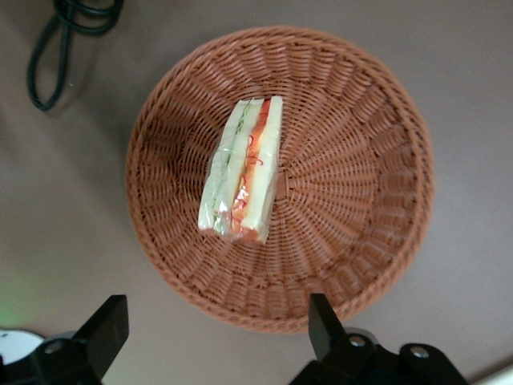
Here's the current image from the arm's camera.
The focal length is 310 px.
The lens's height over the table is 346 millimetres.
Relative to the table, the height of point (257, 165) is 94 millimetres.
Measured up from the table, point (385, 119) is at 38 millimetres.
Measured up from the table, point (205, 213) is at 124 millimetres.
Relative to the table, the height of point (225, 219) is 125 millimetres.
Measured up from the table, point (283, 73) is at 20 millimetres.
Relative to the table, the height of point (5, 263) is 0 millimetres.
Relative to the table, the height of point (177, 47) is 0 millimetres.
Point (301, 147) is 16 millimetres above the table.
